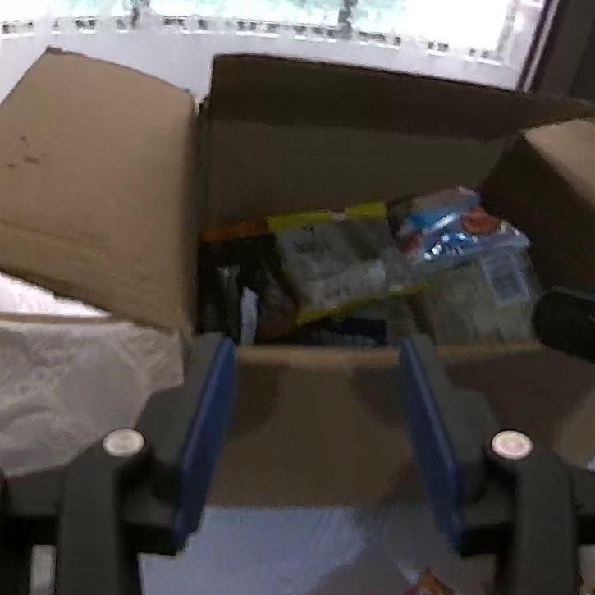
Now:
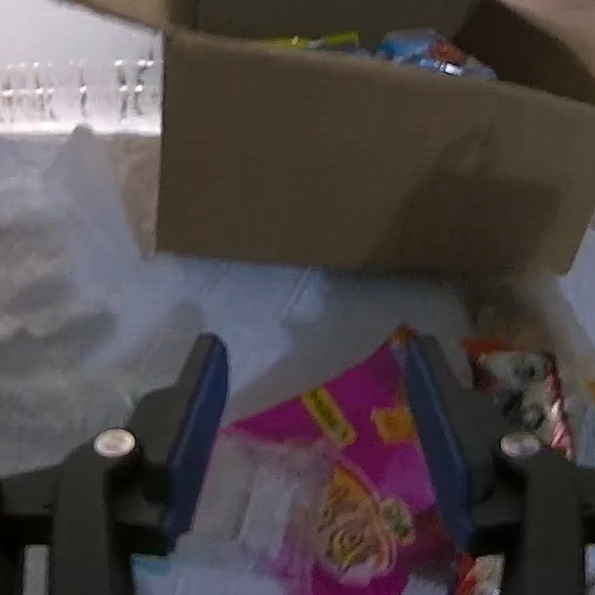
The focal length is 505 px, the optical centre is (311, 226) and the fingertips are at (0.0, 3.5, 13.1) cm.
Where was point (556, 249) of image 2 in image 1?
[582, 436]
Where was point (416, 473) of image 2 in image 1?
out of view
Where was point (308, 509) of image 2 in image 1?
out of view
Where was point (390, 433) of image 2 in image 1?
out of view
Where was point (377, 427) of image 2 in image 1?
out of view
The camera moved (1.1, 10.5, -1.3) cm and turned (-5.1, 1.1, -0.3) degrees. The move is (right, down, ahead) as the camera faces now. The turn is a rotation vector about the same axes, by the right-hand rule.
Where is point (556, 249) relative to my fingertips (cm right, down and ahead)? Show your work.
Match in image 1: (582, 436)
Lens distortion: too large to triangulate
Depth ≈ 28.9 cm
Right of the camera ≈ 15.4 cm
Down from the camera ≈ 1.5 cm
Offset = (right, down, depth) - fingertips = (15.4, 1.5, 28.9) - (0.0, 3.5, 13.1) = (15.4, -2.0, 15.8) cm
Between the fingers? no
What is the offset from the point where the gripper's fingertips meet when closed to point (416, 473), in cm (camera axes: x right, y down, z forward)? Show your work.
Match in image 1: out of view, so can't triangulate
Depth ≈ 18.1 cm
Right of the camera ≈ 4.2 cm
Down from the camera ≈ 9.9 cm
Offset = (right, down, depth) - fingertips = (4.2, 9.9, 18.1) - (0.0, 3.5, 13.1) = (4.2, 6.4, 5.0) cm
Between the fingers? no
